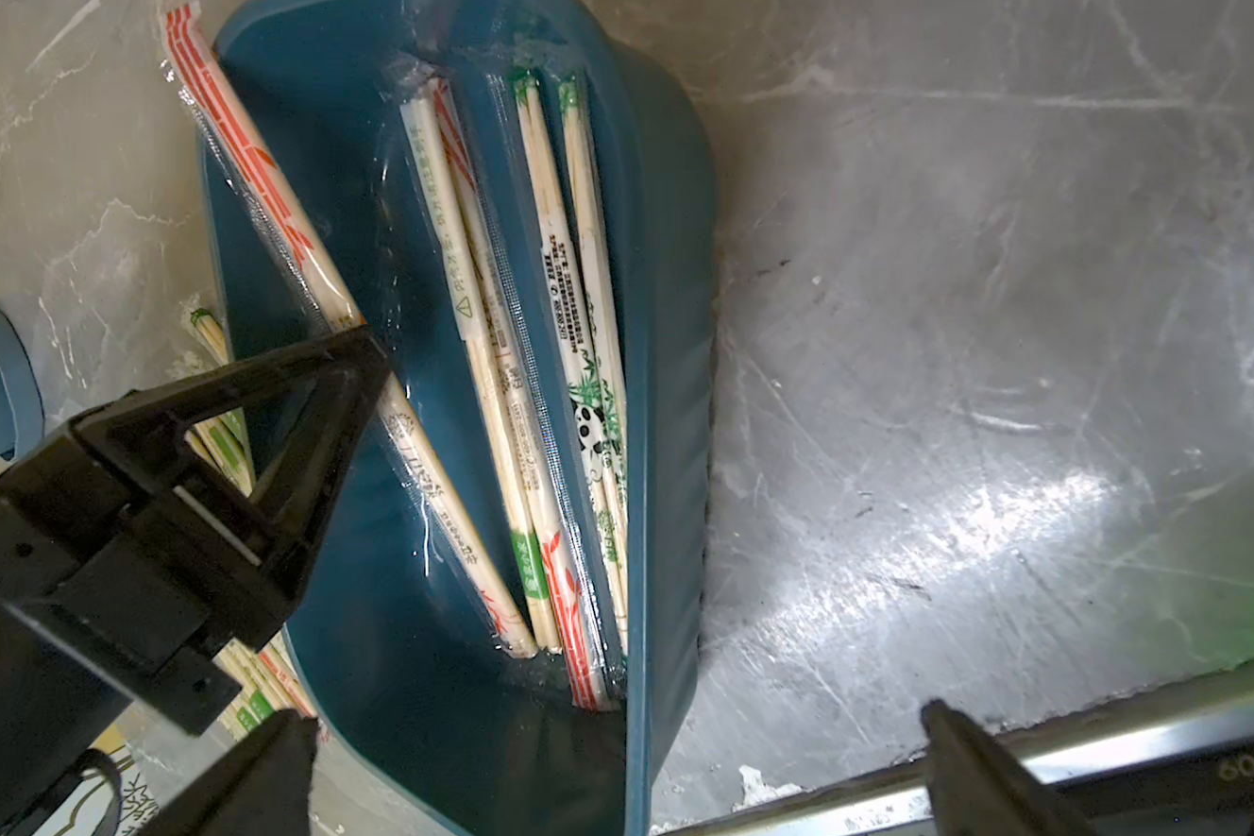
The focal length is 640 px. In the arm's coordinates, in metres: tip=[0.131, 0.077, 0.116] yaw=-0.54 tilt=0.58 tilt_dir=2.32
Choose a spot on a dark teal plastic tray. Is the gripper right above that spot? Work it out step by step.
Dark teal plastic tray: pixel (531, 772)
Spot straight below the gripper: (806, 456)
Error right in the image ≈ -0.078 m
Error up in the image ≈ -0.123 m
Image right, in the arm's axes = (cos(yaw), sin(yaw)) = (cos(-0.54), sin(-0.54)) = (0.858, -0.514)
Image up, in the arm's axes = (-sin(yaw), cos(yaw)) = (0.514, 0.858)
Move = error right × image right + error up × image up = -0.078 × (0.858, -0.514) + (-0.123) × (0.514, 0.858) = (-0.130, -0.065) m
New position = tip + move = (0.131, 0.077) + (-0.130, -0.065) = (0.001, 0.012) m
Length of the move = √((-0.130)² + (-0.065)²) = 0.145 m
Lined up (within 0.02 m)? 0.145 ≥ 0.02, so no
